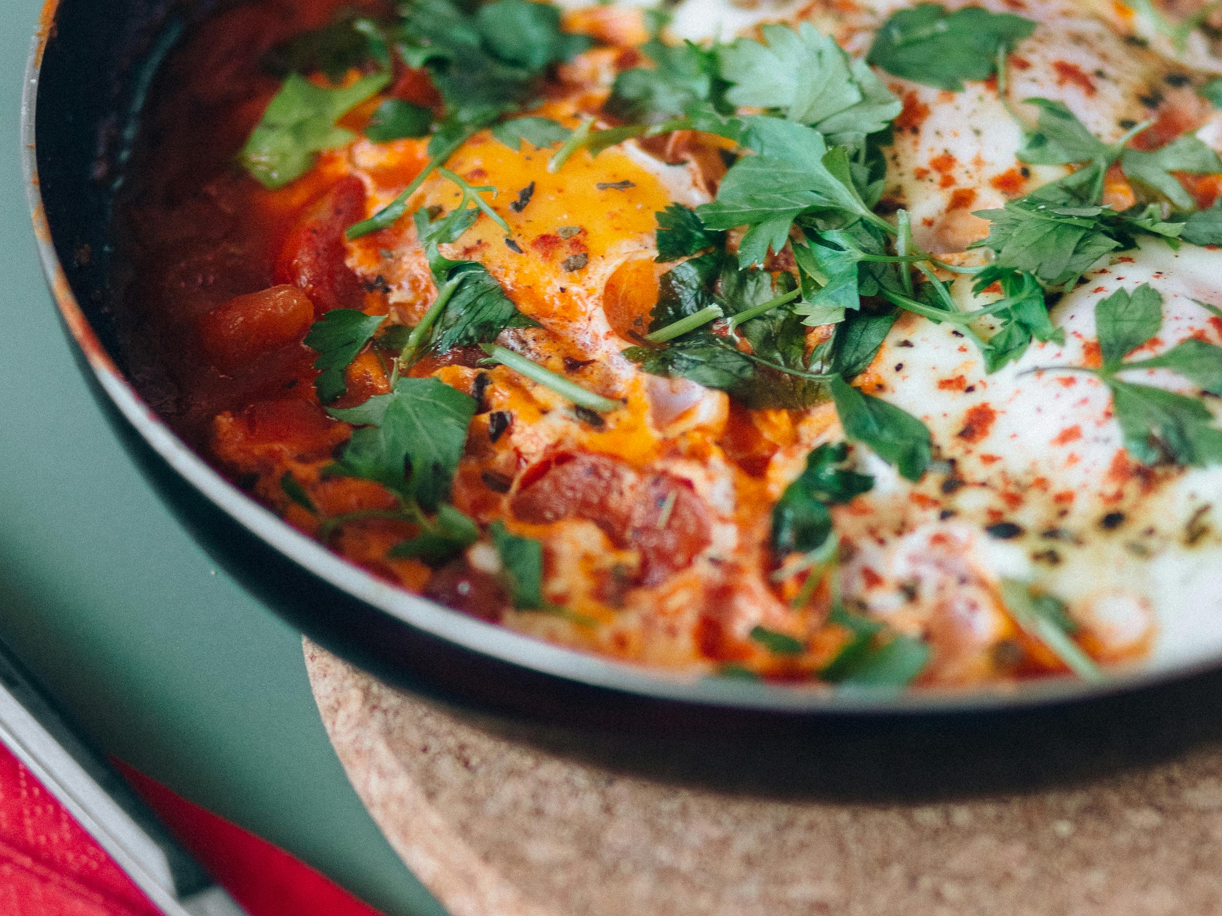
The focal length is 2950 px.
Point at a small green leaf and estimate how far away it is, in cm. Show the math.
Position in the image: (807, 82)
Edges: (721, 48), (896, 116)
Apparent size = √((896 - 721)² + (116 - 48)²) = 188 px
Actual size ≈ 2.9 cm
Distance from the camera = focal length · actual size / apparent size = 2950 · 2.9 / 188 = 45.5 cm
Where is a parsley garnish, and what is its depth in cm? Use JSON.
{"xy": [1168, 408], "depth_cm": 41.5}
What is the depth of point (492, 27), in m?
0.48
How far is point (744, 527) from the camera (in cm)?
42.4
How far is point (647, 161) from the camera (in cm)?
45.7
